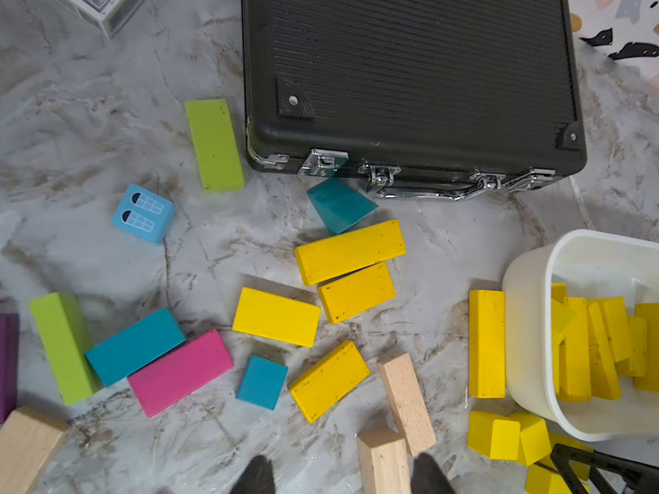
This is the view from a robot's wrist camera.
- Horizontal alignment with the small cube at (146, 212) requires moving which way, left or right?
- Left.
- Horizontal alignment with the white tub at (604, 265) requires moving which way, left or right?
- Right.
- Horizontal alignment with the pink block at (188, 368) requires moving which way, left or right?
- Left.
- Are you pointing at the yellow block at (335, 256) closely enough that the miss is under 0.5 inches? (Y/N)
- N.
- Does pointing the jaws straight at the small cube at (146, 212) require an upward or a downward shift in the gripper camera image?
- Up.
- After going 11 inches forward, am I still short of the yellow block at (335, 256)? (Y/N)
- N.
